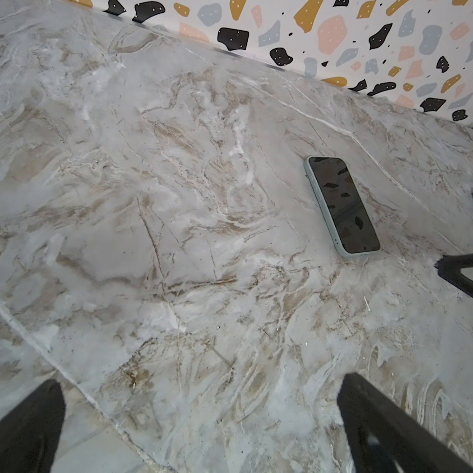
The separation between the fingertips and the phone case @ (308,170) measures 39cm.
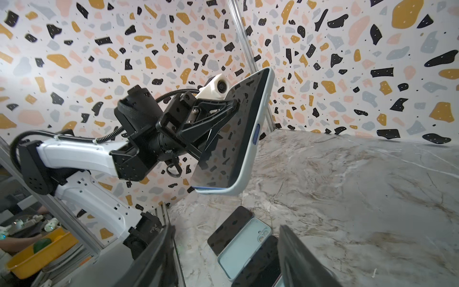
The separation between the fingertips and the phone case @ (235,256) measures 38cm.
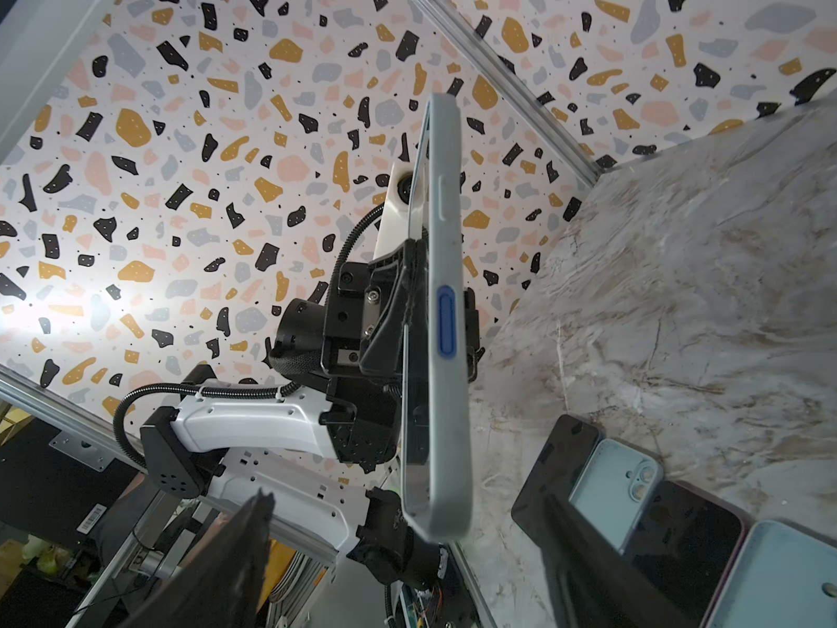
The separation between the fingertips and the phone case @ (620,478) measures 38cm.
